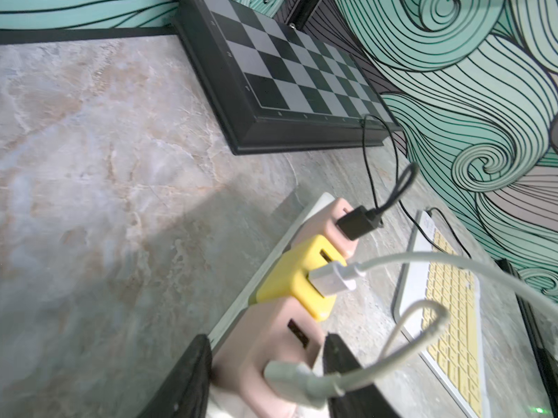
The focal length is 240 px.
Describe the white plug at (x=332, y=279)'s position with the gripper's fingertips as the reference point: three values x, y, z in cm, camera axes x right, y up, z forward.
(3.2, 2.0, 1.8)

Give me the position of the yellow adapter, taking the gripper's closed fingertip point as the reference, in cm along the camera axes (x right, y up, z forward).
(1.0, 1.8, 2.3)

